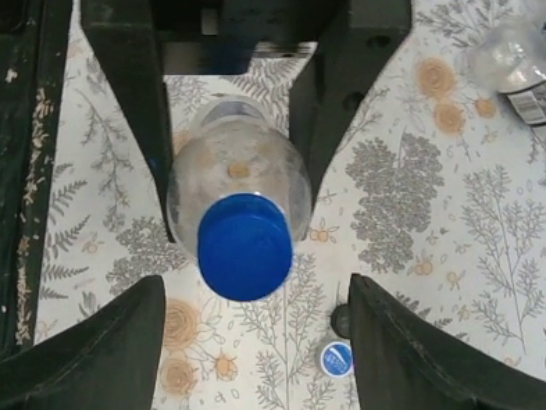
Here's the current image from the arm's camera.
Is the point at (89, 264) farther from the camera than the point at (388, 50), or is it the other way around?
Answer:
The point at (89, 264), it's more distant.
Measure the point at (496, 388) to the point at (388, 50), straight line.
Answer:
Around 5.4 inches.
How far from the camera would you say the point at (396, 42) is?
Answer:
Roughly 7.1 inches.
